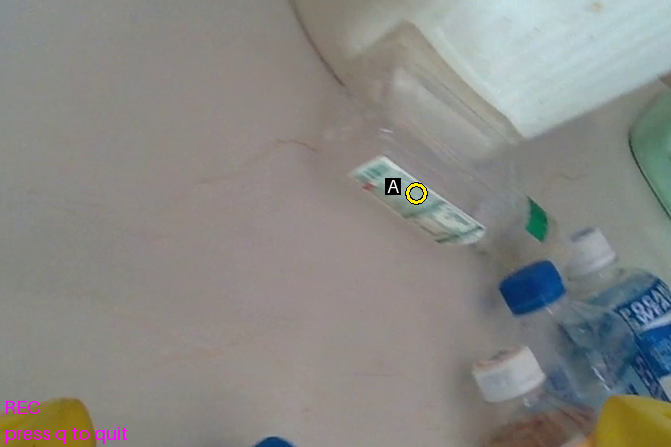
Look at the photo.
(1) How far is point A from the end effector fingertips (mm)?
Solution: 161 mm.
